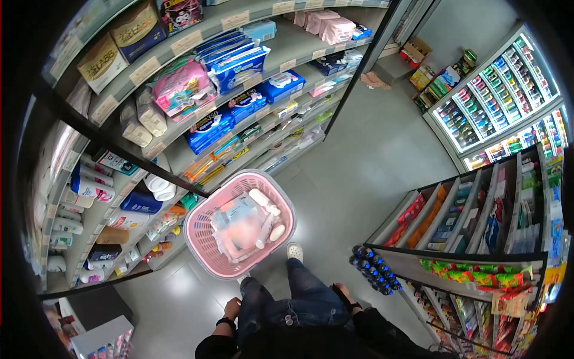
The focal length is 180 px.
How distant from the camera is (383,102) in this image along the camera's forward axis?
1680mm

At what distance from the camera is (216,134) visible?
509 mm

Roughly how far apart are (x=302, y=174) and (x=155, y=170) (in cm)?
114.1

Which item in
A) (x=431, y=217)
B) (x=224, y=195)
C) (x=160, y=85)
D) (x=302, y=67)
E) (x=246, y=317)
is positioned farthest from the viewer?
(x=431, y=217)

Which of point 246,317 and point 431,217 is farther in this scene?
point 431,217

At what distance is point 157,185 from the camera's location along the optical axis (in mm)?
495

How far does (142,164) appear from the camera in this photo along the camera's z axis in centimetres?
32.0

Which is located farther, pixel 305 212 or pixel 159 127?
pixel 305 212

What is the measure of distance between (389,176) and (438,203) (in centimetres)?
58.9

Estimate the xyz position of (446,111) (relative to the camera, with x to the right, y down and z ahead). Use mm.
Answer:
(1692, -873, 1433)

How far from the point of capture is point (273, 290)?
3.913 ft

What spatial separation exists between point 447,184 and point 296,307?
1369mm

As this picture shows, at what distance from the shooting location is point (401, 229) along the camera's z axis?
1241 mm

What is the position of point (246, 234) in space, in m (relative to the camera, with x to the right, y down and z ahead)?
(-0.203, 0.188, 0.705)

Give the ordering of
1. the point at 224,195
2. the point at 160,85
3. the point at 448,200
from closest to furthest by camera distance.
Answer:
1. the point at 160,85
2. the point at 224,195
3. the point at 448,200

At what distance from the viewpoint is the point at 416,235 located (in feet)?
3.206

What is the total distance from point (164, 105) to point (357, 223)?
5.117ft

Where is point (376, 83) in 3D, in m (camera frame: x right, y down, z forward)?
(0.897, -1.177, 1.685)

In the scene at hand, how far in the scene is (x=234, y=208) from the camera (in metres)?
0.743

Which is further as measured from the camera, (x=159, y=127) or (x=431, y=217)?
(x=431, y=217)

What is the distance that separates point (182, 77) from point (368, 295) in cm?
193.3

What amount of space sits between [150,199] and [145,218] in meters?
0.105

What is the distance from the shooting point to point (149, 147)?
0.337 m
